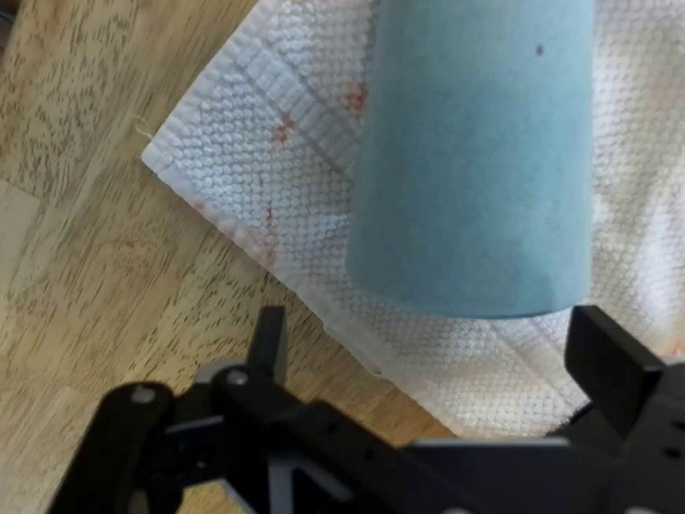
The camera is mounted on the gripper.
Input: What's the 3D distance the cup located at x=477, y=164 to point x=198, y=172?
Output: 12.7 cm
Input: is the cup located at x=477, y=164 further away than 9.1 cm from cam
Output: yes
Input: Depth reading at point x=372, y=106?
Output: 18.0 cm
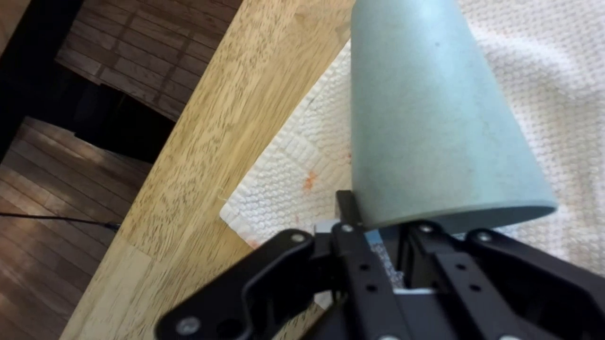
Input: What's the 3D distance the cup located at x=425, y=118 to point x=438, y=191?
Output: 3.0 cm
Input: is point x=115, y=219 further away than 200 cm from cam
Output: no
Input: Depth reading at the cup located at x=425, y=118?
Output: 13.2 cm
